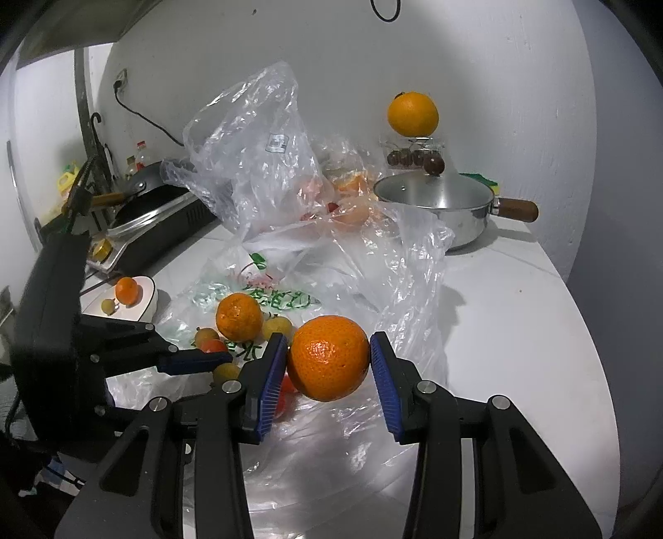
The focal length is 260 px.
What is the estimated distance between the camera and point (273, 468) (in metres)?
0.125

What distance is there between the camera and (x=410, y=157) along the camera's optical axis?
0.426 metres

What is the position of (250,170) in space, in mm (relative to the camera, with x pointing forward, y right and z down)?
(347, -114, -150)

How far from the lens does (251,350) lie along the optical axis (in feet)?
0.708

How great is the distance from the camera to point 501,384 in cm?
14.4

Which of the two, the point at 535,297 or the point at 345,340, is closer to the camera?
the point at 345,340

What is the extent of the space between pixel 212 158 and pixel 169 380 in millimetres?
307

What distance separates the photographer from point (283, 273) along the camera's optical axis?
0.827ft

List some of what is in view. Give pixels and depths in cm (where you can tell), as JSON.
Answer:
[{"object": "pan", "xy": [146, 181], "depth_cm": 46.9}, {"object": "lid", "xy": [434, 198], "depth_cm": 31.8}, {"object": "mandarin", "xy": [127, 290], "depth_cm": 27.8}, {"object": "small yellow fruit", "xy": [108, 306]}, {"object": "crumpled clear bag", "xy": [256, 157]}, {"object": "white bowl", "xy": [147, 301]}]

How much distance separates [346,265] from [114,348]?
0.187 metres

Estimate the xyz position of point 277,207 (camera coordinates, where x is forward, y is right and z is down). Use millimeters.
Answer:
(345, -69, -89)

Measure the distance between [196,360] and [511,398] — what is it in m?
0.232

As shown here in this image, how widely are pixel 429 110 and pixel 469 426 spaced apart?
0.459 meters

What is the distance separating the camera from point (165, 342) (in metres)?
0.157

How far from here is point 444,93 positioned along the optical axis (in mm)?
411

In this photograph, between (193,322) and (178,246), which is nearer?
(193,322)

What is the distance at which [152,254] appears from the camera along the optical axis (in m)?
0.393

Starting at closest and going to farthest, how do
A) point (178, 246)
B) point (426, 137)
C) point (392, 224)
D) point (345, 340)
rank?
point (345, 340) → point (392, 224) → point (426, 137) → point (178, 246)
